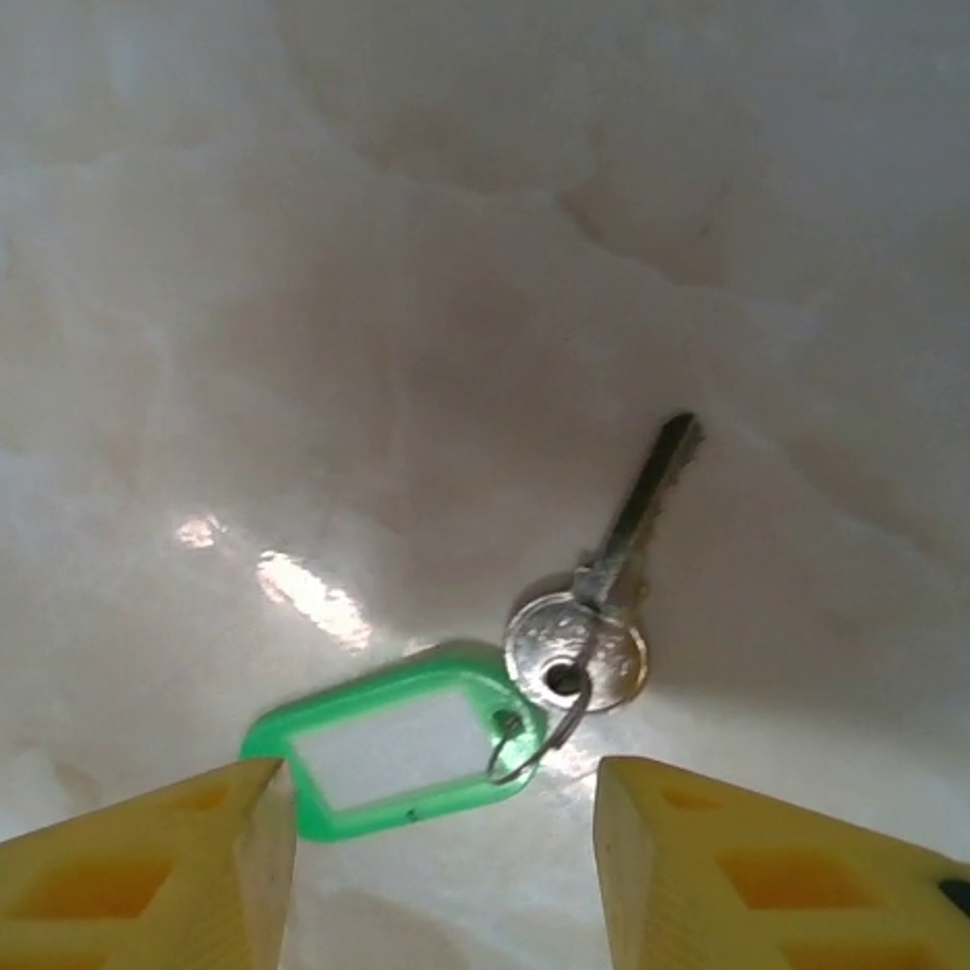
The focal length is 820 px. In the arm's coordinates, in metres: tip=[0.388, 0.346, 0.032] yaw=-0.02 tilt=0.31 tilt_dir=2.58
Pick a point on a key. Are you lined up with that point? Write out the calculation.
Key: pixel (575, 633)
Where the gripper would land: (481, 708)
Error right in the image ≈ 0.012 m
Error up in the image ≈ 0.012 m
Image right, in the arm's axes = (cos(yaw), sin(yaw)) = (cos(-0.02), sin(-0.02)) = (1.000, -0.020)
Image up, in the arm's axes = (-sin(yaw), cos(yaw)) = (0.020, 1.000)
Move = error right * image right + error up * image up = 0.012 * (1.000, -0.020) + 0.012 * (0.020, 1.000) = (0.012, 0.012) m
New position = tip + move = (0.388, 0.346) + (0.012, 0.012) = (0.400, 0.358) m
Length of the move = sqrt(0.012^2 + 0.012^2) = 0.017 m
Lined up (within 0.02 m)? 0.017 < 0.02, so yes
